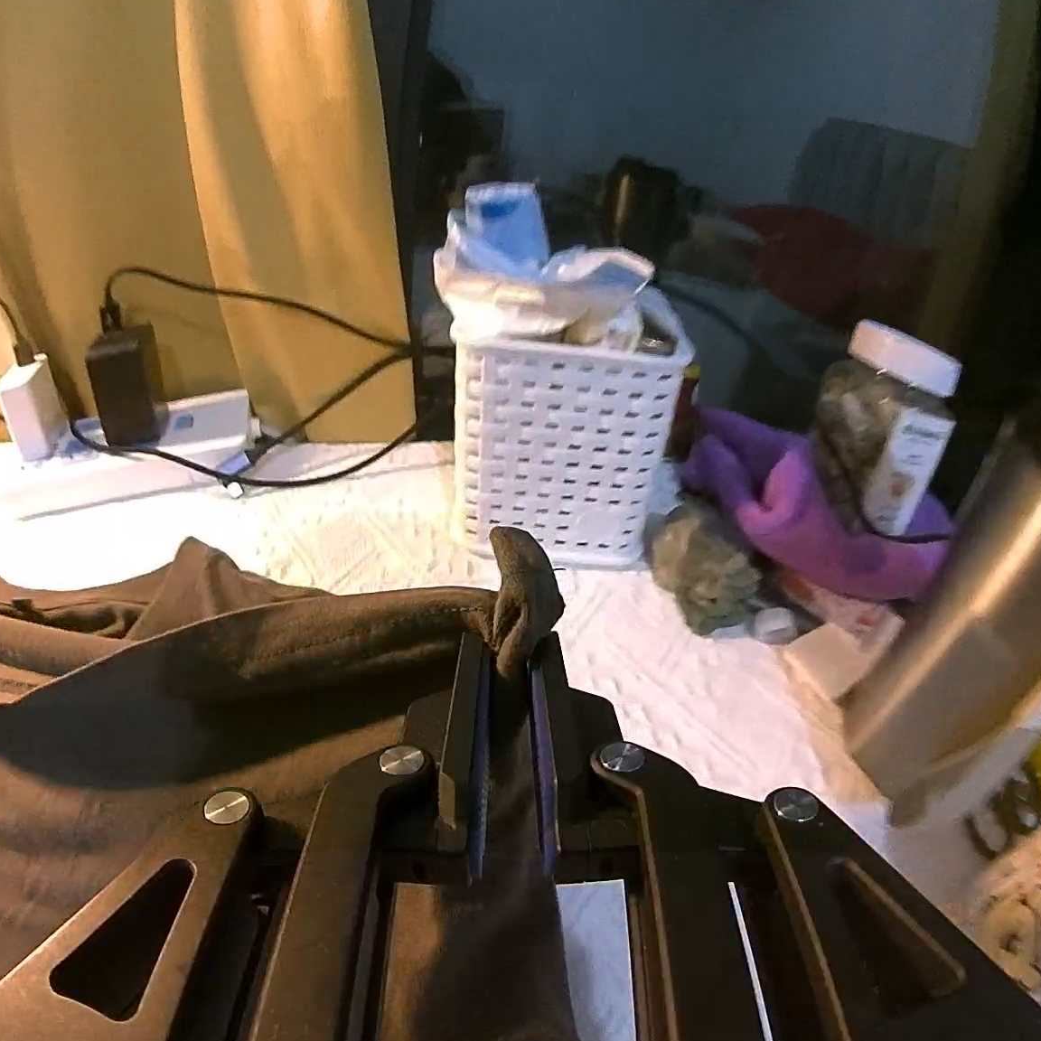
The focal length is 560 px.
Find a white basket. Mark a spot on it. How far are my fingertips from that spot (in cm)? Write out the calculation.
Where the fingertips would meet: pixel (512, 663), depth ≈ 12.9 cm
White basket: pixel (559, 426), depth ≈ 23.2 cm
Ahead = object depth − fingertip depth = 23.2 − 12.9 = 10.3 cm
Right of the fingertips ≈ 2.1 cm
Down from the fingertips ≈ -7.1 cm
Straight-line distance = √(ahead² + right² + down²) = √(10.3² + 2.1² + (-7.1)²) = 12.7 cm
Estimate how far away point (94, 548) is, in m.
0.257
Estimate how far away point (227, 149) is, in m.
0.212
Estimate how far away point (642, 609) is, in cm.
25.9
